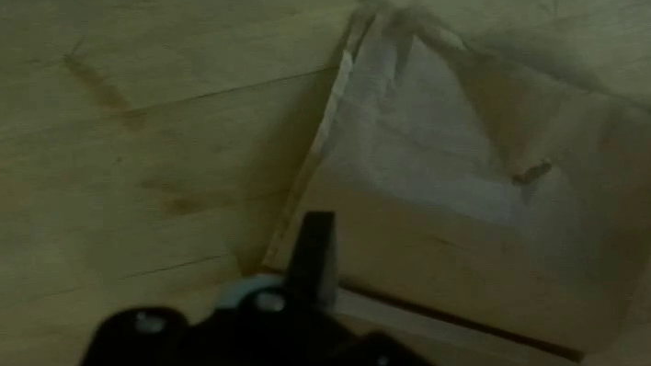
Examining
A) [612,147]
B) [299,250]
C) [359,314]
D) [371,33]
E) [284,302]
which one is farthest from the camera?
[359,314]

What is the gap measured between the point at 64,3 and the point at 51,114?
4.3cm

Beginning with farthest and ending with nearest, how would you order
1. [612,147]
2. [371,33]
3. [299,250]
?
1. [612,147]
2. [371,33]
3. [299,250]

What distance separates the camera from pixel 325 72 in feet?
0.85

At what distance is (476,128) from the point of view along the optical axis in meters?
0.27

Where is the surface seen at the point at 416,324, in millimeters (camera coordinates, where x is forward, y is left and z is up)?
(306, -42, -64)

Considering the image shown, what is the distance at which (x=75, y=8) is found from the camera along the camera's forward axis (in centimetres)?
24.6

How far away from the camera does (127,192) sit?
10.94 inches

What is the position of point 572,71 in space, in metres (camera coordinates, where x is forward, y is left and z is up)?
(0.264, -0.100, 0.045)

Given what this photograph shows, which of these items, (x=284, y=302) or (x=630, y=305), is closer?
(x=284, y=302)

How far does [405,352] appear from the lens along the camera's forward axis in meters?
0.10

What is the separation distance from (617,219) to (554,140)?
0.171ft

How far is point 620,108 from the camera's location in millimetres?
270

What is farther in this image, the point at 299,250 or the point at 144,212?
the point at 144,212

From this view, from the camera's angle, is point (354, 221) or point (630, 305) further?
point (630, 305)

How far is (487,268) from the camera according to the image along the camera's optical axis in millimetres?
296

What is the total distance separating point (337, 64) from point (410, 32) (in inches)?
1.20

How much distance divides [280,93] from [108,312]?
12.4cm

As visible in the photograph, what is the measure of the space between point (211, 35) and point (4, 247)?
0.12 meters

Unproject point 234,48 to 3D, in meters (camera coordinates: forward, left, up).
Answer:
(0.255, 0.033, 0.050)

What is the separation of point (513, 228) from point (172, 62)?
0.16 meters

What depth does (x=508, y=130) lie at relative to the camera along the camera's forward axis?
0.27 meters

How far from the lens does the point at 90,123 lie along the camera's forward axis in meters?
0.27
